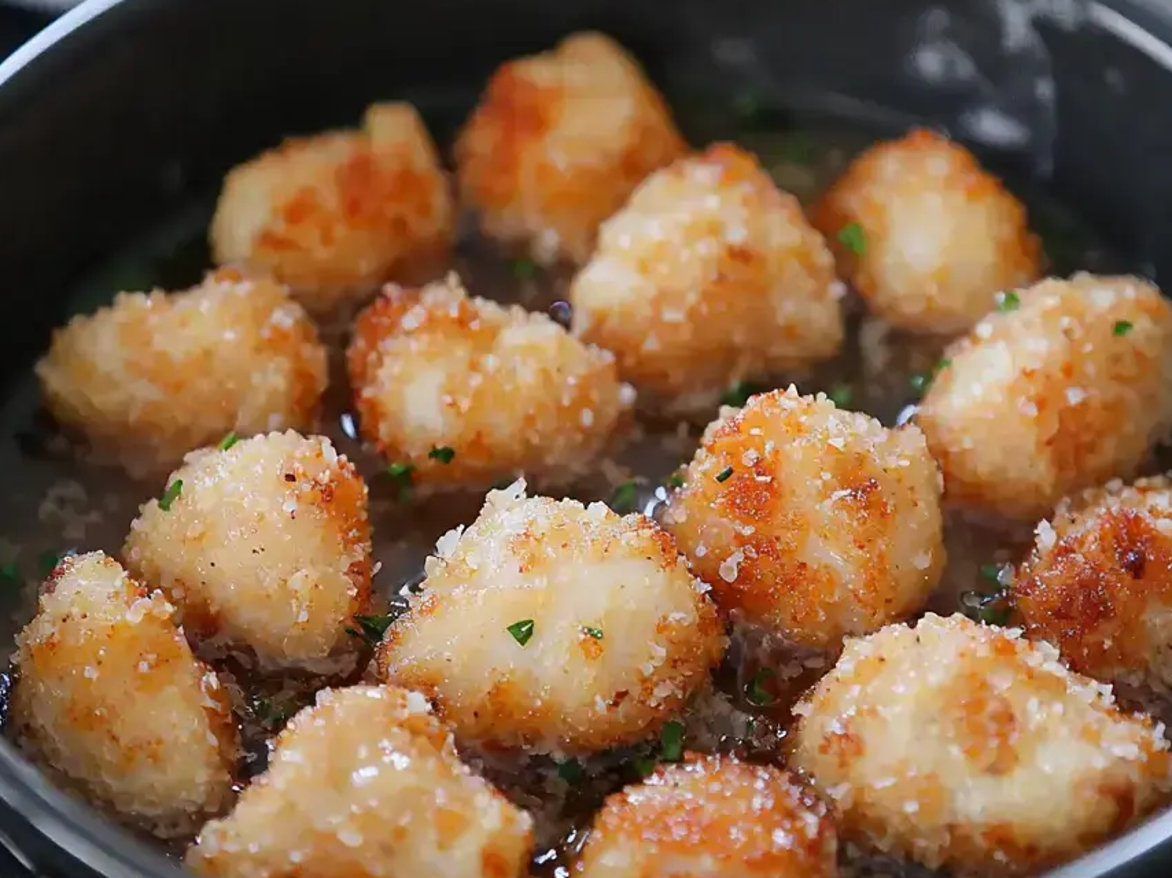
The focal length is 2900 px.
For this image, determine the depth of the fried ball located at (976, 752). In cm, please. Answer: 41 cm.
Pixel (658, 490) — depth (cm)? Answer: 46 cm.
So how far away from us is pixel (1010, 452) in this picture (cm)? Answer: 46 cm.
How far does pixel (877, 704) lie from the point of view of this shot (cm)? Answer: 42 cm.
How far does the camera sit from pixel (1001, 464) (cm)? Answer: 46 cm.
